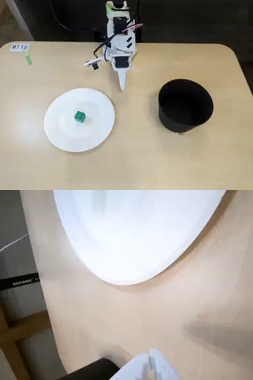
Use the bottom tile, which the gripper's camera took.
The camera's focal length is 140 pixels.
- Depth of pixel (189, 255) from the viewer?
a: 68 millimetres
b: 98 millimetres
- b
- Depth of the plate seen at (134, 233) from the viewer?
a: 247 millimetres
b: 116 millimetres
- b
- Depth of pixel (93, 222) from the viewer?
a: 301 millimetres
b: 145 millimetres
c: 623 millimetres
d: 70 millimetres
- b
- Depth of pixel (113, 343) from the viewer?
a: 110 millimetres
b: 198 millimetres
c: 355 millimetres
- b
- Depth of pixel (227, 262) from the viewer?
a: 178 millimetres
b: 85 millimetres
c: 123 millimetres
d: 257 millimetres
- b
- Depth of pixel (205, 351) from the viewer?
a: 66 millimetres
b: 111 millimetres
c: 40 millimetres
d: 24 millimetres
- b
- nearer the camera? pixel (141, 314) or pixel (76, 282)
a: pixel (141, 314)
b: pixel (76, 282)
- a
